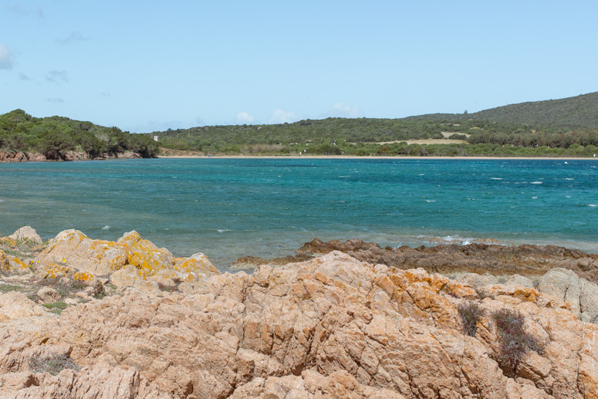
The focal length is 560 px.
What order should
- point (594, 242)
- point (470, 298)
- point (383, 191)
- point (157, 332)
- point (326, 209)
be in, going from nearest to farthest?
point (157, 332), point (470, 298), point (594, 242), point (326, 209), point (383, 191)

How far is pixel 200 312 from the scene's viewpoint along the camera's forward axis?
7.10 metres

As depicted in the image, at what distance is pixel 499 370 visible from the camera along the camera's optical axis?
616 centimetres

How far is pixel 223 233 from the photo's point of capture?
2723cm

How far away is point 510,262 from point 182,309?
1730 cm

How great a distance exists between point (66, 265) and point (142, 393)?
25.1ft

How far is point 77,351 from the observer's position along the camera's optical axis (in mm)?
6174

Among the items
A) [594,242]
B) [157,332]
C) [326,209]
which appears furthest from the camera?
[326,209]

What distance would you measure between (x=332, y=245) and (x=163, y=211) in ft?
50.9

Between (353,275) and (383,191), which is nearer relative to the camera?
(353,275)

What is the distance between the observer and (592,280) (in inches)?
729

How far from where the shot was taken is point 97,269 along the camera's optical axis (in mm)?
13073

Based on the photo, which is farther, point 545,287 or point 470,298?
point 545,287

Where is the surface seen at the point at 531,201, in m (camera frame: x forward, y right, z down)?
(47.23, 19.21, 0.20)

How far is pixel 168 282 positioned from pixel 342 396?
718 centimetres

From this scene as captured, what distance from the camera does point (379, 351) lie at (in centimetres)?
638

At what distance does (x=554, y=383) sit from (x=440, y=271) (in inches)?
554

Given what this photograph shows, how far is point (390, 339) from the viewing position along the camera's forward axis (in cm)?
635

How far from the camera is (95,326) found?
21.0 feet

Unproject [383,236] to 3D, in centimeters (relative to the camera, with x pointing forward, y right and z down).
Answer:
(2871, 428, 193)

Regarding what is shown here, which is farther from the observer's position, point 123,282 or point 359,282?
point 123,282

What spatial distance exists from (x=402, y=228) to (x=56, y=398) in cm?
2764

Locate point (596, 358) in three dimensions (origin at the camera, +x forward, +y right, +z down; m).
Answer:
(6.20, 3.25, 1.75)
